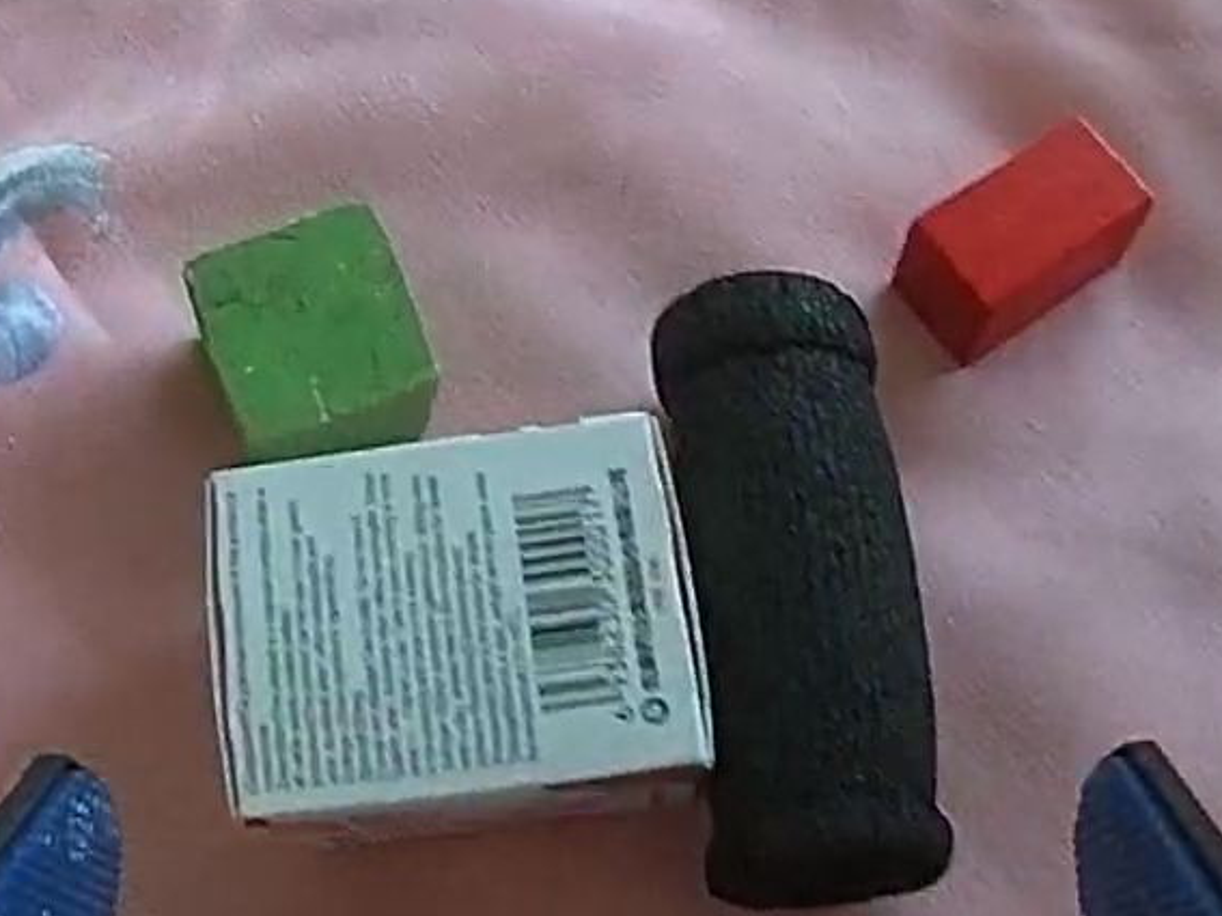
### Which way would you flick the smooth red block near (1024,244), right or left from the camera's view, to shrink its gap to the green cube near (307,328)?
left

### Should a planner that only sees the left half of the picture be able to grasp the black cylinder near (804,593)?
no

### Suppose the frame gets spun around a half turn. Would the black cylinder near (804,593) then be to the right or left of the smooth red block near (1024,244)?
right

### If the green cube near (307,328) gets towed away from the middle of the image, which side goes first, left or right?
left

